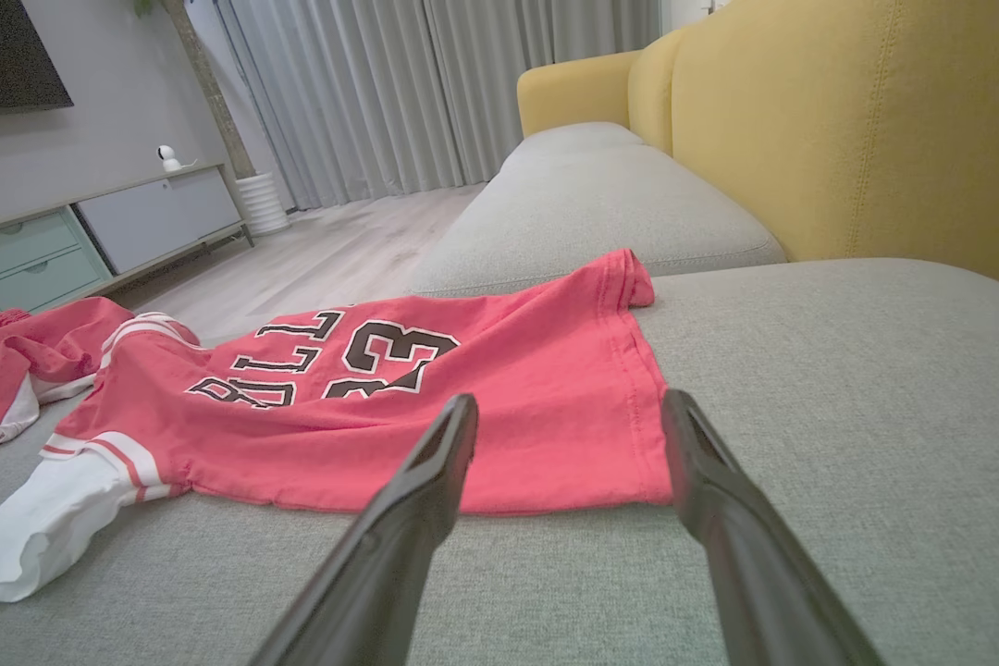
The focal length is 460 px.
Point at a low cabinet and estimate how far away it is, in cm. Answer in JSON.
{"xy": [110, 223], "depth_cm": 187.3}
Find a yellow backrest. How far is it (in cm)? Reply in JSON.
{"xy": [895, 119], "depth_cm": 46.3}
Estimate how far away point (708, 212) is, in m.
0.691
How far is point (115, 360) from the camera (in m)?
0.302
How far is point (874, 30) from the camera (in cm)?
44.5
